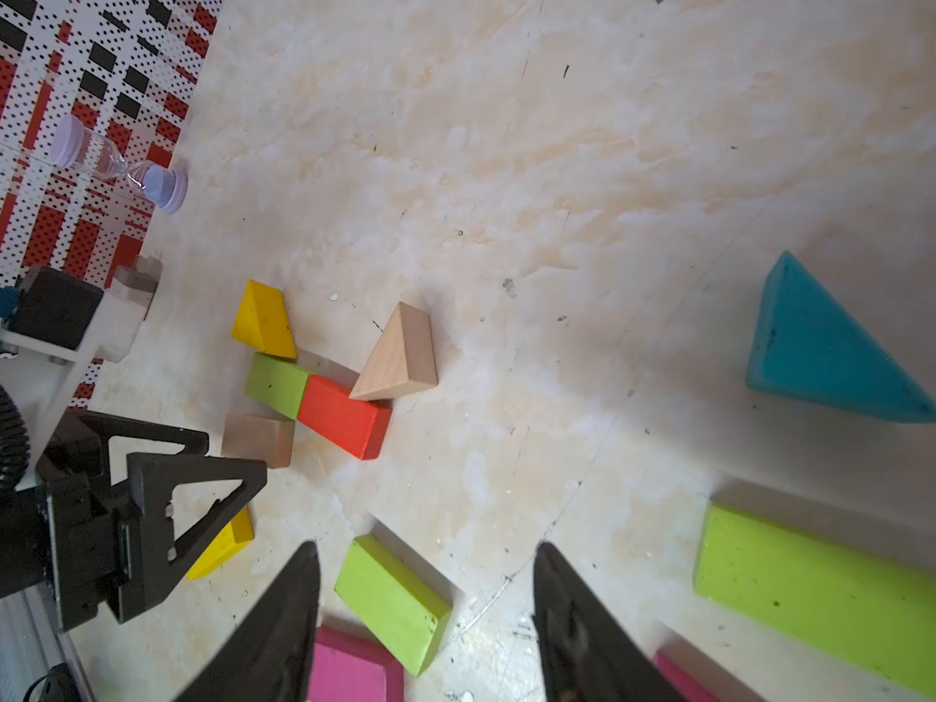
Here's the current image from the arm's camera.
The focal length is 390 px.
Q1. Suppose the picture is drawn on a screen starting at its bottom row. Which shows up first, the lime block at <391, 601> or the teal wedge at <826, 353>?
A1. the lime block

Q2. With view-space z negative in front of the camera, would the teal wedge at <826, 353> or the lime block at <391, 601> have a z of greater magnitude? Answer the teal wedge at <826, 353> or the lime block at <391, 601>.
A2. the lime block

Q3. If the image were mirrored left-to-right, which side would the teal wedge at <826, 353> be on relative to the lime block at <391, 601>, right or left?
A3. left

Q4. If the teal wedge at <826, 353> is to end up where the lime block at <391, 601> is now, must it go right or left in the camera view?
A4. left

